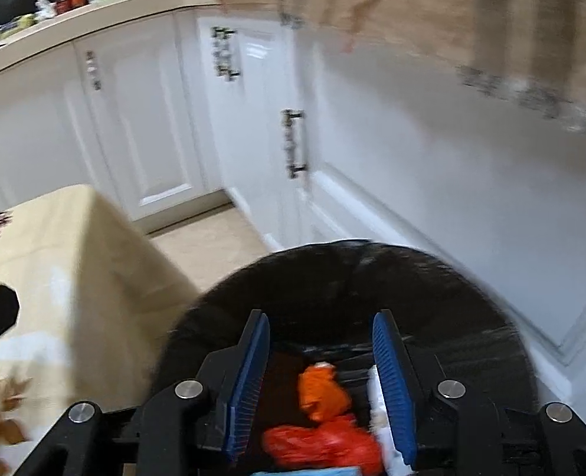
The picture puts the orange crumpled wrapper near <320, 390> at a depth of 30.5 cm.
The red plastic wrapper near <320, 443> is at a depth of 25.6 cm.
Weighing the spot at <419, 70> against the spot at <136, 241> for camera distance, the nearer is the spot at <419, 70>.
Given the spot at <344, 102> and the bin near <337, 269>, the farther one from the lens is the spot at <344, 102>.
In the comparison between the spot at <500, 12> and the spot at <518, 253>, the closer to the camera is the spot at <500, 12>.
